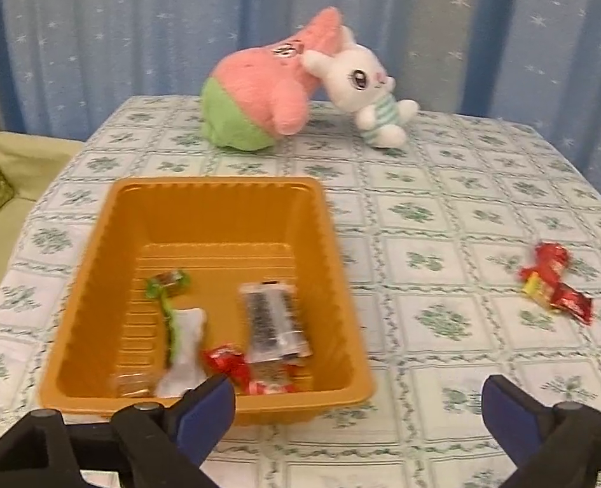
The image puts the orange tray at (118, 221) at a depth of 431 millimeters.
The spot at (72, 391) has a depth from the camera of 282 millimeters.
Judging by eye, the white bunny plush at (366, 88) is 636 millimeters from the camera.
From the lens, the spot at (453, 356) is about 384 millimeters away.
The spot at (415, 201) is at a depth of 577 millimeters.
In camera coordinates, the spot at (495, 245) has a depth of 514 millimeters.
The actual distance between the spot at (353, 29) and the orange tray at (118, 221) is close to 675 millimeters.
